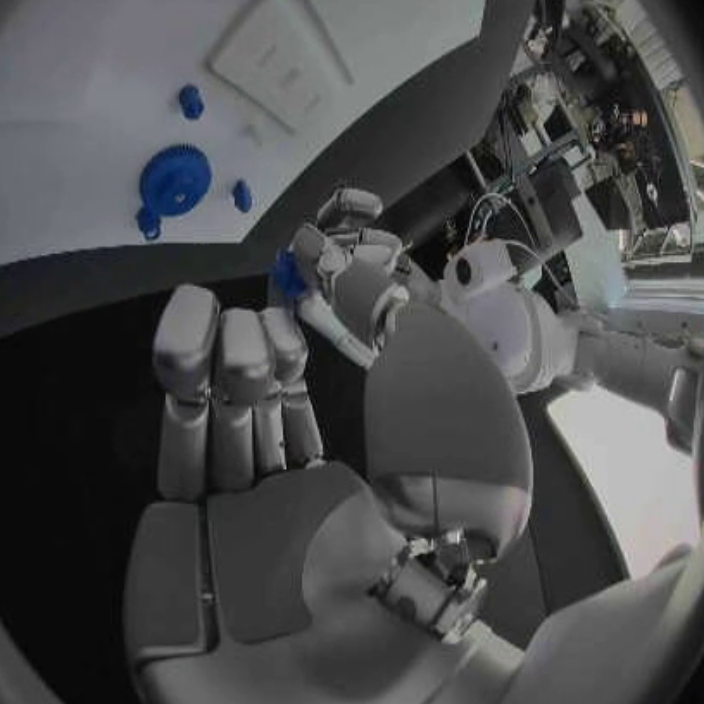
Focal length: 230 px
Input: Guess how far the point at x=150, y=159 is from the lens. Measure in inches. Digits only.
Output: 4.0
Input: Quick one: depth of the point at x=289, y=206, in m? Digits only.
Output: 0.314
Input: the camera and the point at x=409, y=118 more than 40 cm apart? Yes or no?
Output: no
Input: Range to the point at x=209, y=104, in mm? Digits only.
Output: 101
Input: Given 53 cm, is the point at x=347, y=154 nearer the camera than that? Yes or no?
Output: yes
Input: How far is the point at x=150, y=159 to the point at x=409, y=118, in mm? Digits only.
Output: 319
